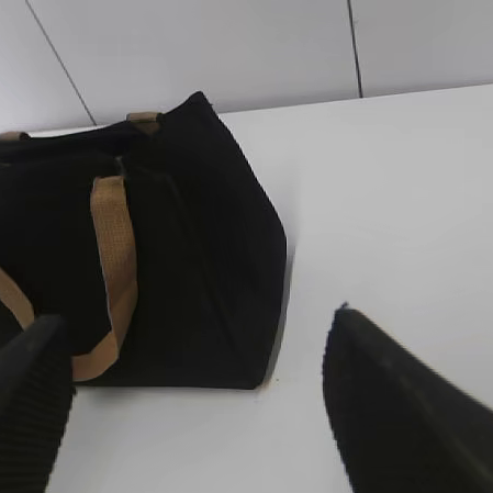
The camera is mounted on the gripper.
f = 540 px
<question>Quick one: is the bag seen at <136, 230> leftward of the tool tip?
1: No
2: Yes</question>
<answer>2: Yes</answer>
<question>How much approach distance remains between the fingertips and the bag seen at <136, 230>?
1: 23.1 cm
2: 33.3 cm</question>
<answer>1: 23.1 cm</answer>
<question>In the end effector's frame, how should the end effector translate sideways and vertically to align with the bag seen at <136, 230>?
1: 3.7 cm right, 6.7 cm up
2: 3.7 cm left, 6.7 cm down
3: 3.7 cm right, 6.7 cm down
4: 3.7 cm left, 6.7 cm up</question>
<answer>2: 3.7 cm left, 6.7 cm down</answer>
